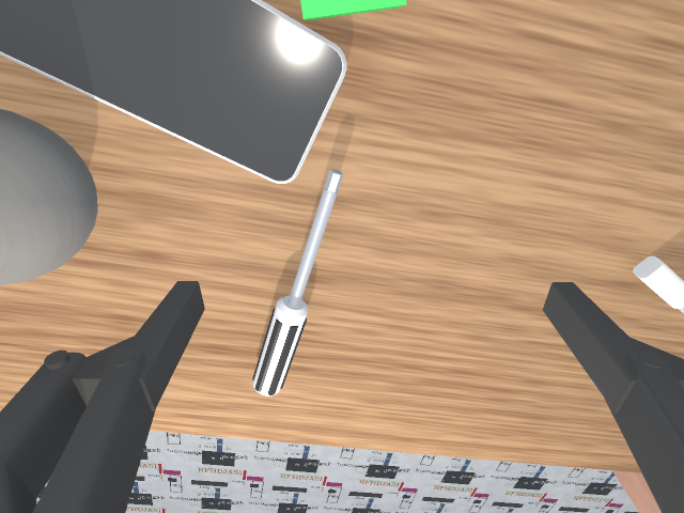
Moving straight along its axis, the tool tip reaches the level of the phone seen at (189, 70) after 8.9 centimeters.
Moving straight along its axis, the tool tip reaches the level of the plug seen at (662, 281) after 9.2 centimeters.
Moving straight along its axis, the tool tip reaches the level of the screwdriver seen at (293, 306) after 8.2 centimeters.
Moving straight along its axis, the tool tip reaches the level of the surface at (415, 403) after 9.7 centimeters.
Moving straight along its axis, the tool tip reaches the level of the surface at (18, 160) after 4.3 centimeters.
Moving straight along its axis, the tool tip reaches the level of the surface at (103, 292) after 9.2 centimeters.
